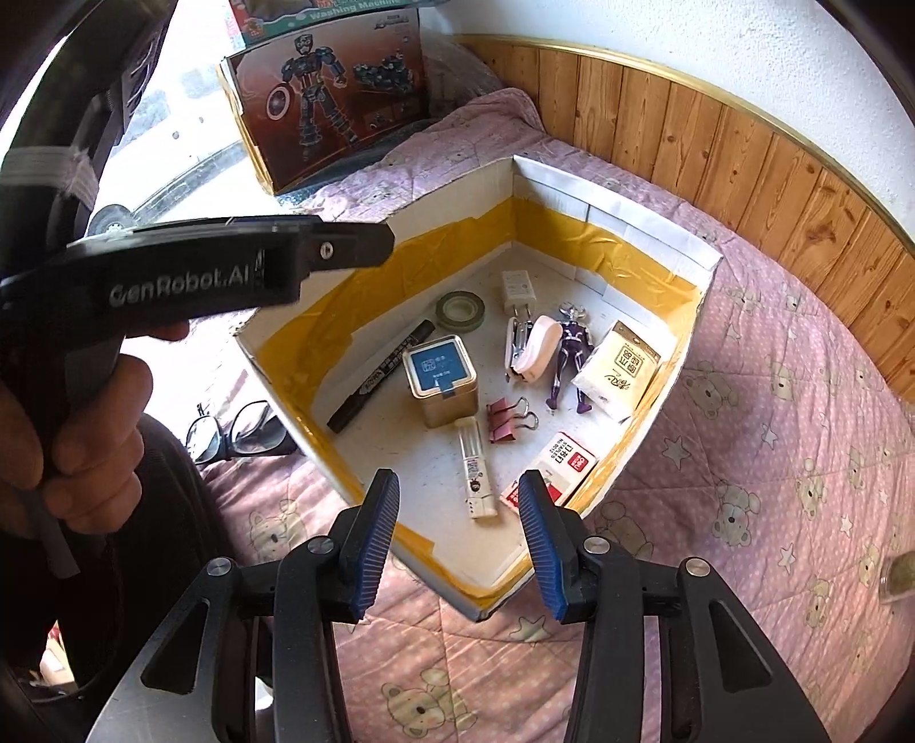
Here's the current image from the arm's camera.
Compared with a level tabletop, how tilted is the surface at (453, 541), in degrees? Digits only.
1
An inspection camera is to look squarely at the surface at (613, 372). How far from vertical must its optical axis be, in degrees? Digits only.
8
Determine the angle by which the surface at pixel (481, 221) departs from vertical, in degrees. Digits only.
1
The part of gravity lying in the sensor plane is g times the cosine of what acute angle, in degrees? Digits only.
57
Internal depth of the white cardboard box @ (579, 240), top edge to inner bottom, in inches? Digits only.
4.6
